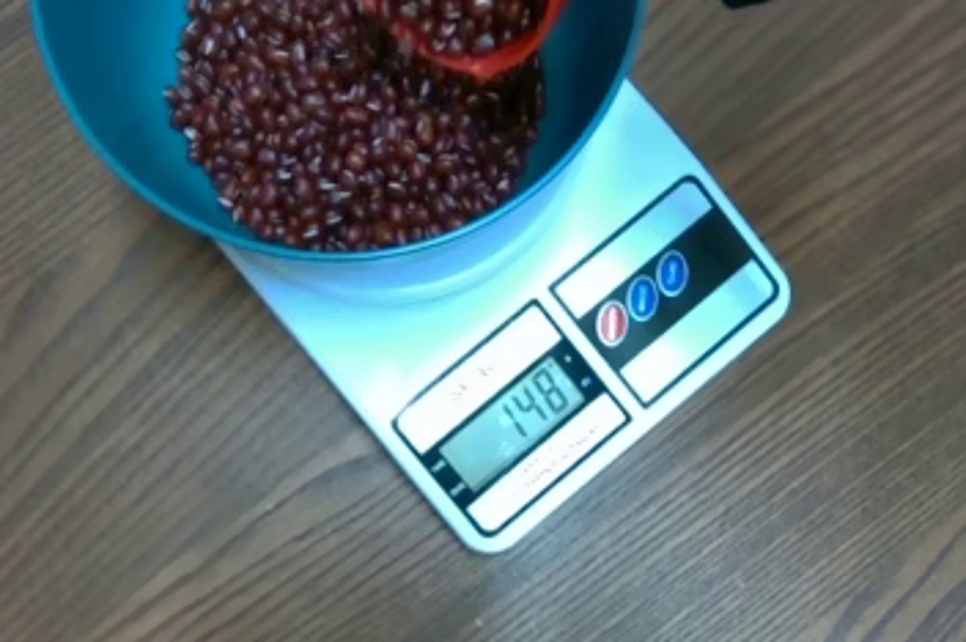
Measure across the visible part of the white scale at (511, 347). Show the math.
Actual size ≈ 15.1 cm
Edge pixels: (355, 407), (680, 141)
Size in pixels = √((680 - 355)² + (407 - 141)²) = 420 px
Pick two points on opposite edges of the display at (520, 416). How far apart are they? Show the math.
Actual size ≈ 5.1 cm
Edge pixels: (458, 470), (569, 376)
Size in pixels = √((569 - 458)² + (470 - 376)²) = 145 px
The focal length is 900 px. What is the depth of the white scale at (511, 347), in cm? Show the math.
Depth = focal length · actual size / size in pixels = 900 · 15.1 / 420 = 32.4 cm
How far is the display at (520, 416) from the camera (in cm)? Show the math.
Depth = focal length · actual size / size in pixels = 900 · 5.1 / 145 = 31.7 cm
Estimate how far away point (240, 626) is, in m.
0.32
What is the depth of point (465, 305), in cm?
31.2
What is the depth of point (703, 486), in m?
0.33
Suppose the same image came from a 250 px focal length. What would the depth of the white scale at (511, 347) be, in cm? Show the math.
Depth = focal length · actual size / size in pixels = 250 · 15.1 / 420 = 9.0 cm
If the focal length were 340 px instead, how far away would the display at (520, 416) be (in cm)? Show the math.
Depth = focal length · actual size / size in pixels = 340 · 5.1 / 145 = 12.0 cm
